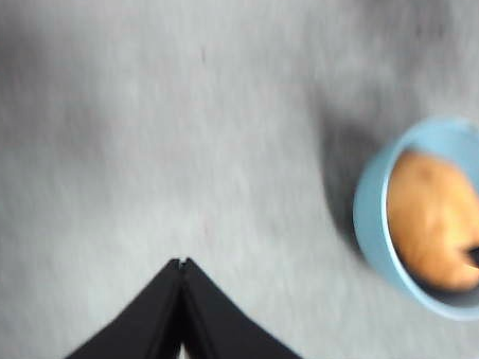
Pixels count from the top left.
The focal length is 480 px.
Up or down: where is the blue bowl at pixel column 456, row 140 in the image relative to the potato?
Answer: up
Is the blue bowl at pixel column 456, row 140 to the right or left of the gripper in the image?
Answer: right
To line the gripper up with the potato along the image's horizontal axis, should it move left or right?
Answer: right
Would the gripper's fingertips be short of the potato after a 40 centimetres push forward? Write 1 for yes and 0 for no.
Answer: 0
